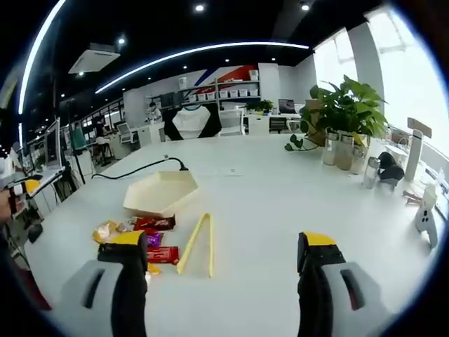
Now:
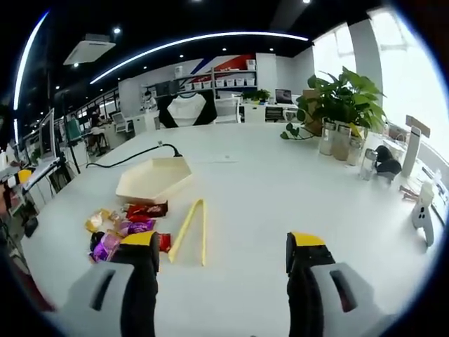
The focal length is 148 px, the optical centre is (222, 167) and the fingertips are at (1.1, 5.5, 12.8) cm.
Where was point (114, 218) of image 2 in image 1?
[122, 230]
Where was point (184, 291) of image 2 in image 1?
[191, 300]
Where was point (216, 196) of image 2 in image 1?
[222, 210]
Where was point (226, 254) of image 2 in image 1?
[233, 266]
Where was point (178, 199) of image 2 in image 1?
[185, 212]
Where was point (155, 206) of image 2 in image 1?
[163, 219]
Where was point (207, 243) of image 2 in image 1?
[214, 256]
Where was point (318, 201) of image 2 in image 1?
[322, 212]
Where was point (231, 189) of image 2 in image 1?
[236, 202]
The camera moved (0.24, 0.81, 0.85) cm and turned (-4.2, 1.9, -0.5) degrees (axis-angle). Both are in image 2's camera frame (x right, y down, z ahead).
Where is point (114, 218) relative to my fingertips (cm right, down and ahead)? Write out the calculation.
Match in image 1: (122, 230)
Lens distortion: too large to triangulate
Depth: about 23.7 cm
Right of the camera: about -22.7 cm
Down from the camera: about 10.8 cm
Offset = (right, down, depth) - fingertips = (-22.7, 10.8, 23.7) - (1.1, 5.5, 12.8) = (-23.8, 5.3, 10.9) cm
Would the fingertips close on that exact spot? no
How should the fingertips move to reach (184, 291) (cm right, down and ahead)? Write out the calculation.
Match in image 1: (191, 300)
Lens distortion: too large to triangulate
Depth: about 13.3 cm
Right of the camera: about -4.8 cm
Down from the camera: about 15.5 cm
Offset = (right, down, depth) - fingertips = (-4.8, 15.5, 13.3) - (1.1, 5.5, 12.8) = (-5.9, 10.0, 0.5) cm
Would the fingertips close on that exact spot? no
